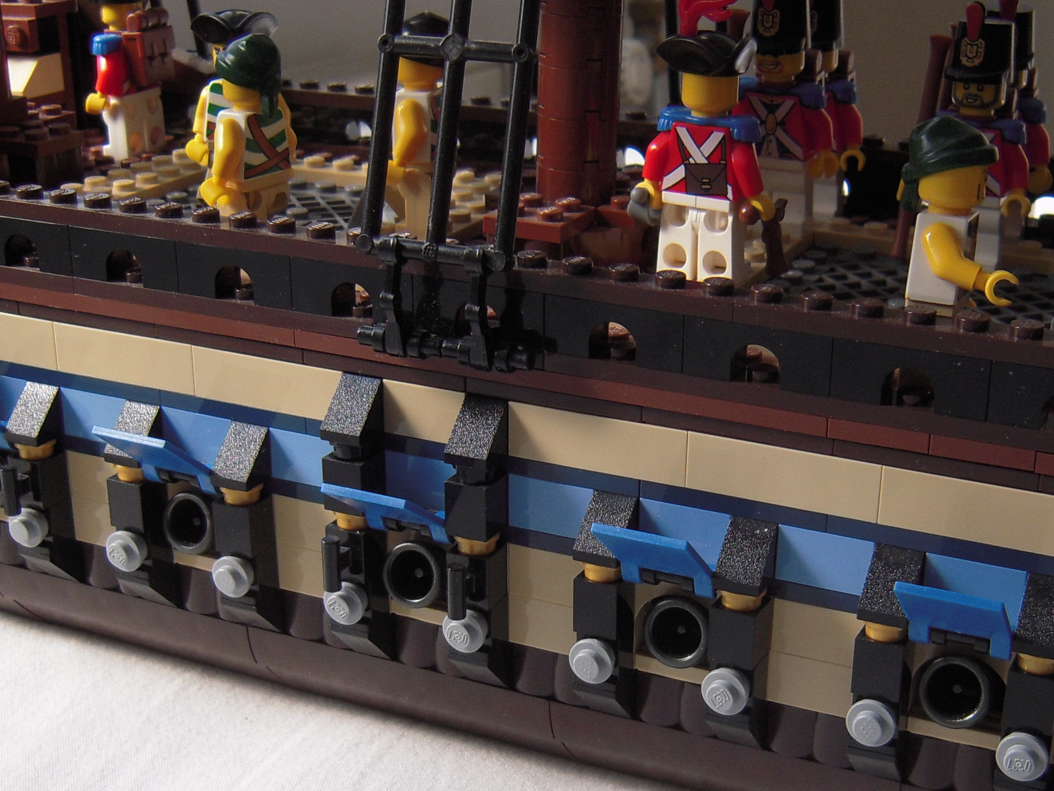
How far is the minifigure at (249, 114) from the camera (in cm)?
31.8
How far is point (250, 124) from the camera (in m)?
0.31
